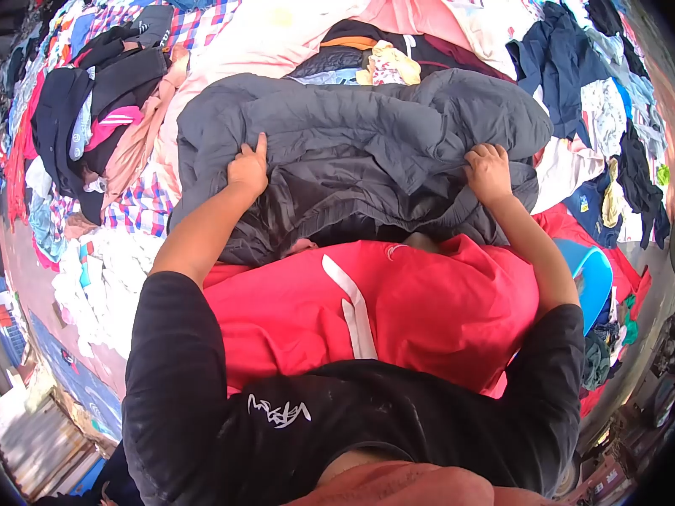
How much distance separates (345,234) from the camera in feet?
2.179

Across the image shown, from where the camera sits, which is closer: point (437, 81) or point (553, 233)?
point (437, 81)

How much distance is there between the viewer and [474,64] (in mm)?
468

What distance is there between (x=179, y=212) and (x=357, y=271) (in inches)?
15.55

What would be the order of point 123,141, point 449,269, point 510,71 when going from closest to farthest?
point 449,269 → point 510,71 → point 123,141

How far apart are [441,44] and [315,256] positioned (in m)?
0.646

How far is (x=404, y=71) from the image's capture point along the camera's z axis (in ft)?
1.774

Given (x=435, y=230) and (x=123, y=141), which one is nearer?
(x=435, y=230)

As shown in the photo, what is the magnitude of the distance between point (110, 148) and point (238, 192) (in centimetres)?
71.6

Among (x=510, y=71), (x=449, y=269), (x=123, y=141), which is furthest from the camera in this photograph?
(x=123, y=141)

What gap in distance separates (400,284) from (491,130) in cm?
39.5

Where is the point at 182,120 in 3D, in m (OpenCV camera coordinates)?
(-0.400, -0.342, 0.519)

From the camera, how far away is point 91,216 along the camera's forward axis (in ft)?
2.681

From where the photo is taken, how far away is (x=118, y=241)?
85.1 centimetres

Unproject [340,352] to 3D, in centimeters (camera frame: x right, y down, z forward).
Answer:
(0.6, 17.5, 43.3)

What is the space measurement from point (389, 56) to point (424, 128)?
261 mm

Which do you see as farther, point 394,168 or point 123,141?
point 123,141

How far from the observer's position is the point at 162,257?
293mm

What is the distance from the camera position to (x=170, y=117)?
63.2cm

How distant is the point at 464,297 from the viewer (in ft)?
1.110

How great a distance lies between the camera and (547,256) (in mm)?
325

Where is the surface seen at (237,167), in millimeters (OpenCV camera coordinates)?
(-209, -177, 491)

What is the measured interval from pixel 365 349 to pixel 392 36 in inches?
31.44
